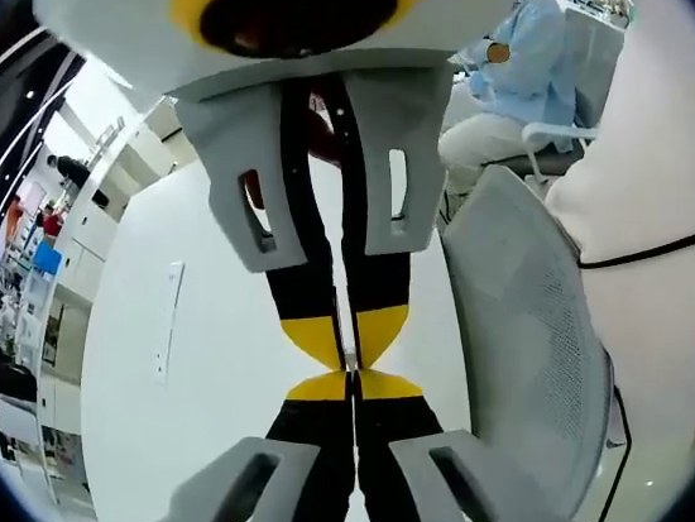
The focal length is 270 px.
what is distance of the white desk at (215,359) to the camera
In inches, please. 16.9 in
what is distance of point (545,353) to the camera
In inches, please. 8.8 in
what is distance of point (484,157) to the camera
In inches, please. 28.6 in
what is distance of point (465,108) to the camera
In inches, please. 31.2 in
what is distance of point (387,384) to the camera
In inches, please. 3.6 in
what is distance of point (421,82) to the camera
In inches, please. 2.3 in
